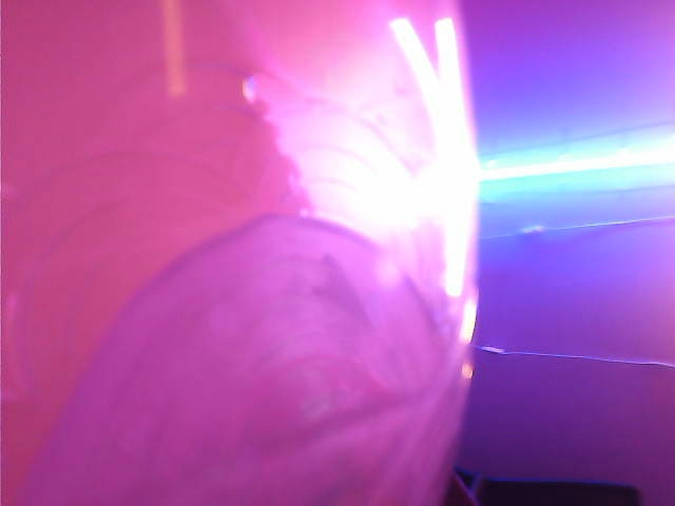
Checking: how far is the point at (631, 267) from my camera right now in feet? Reply in plain English. The z-distance from the camera to the point at (631, 267) is 5.0 ft.
Report the depth value at the point at (632, 391). (Unit: feet) Reply in plain English. Seen from the camera, the point at (632, 391) lies at a depth of 5.0 ft.
What is the distance between the point at (632, 391) and the point at (562, 43), measured point to point in feet? Reply in plain English. The 3D distance between the point at (632, 391) and the point at (562, 43) comes to 3.8 ft.
What depth does the camera see the point at (653, 188) at in feet? Reply in plain English. The point at (653, 188) sits 4.9 ft from the camera.
What is the Euclidean distance between the point at (535, 428) and the point at (653, 188) in feet? Reply in plain English. The point at (535, 428) and the point at (653, 188) sit about 2.9 ft from each other.
The point at (562, 43) is how far from the camera in feet? Reply in plain English. The depth of the point at (562, 43) is 5.3 ft.
depth of the point at (575, 406)
(Unit: feet) Reply in plain English. Looking through the camera, the point at (575, 406) is about 5.3 ft away.
From the viewpoint of this shot, is the point at (537, 153) under 3 ft away? Answer yes or no. no
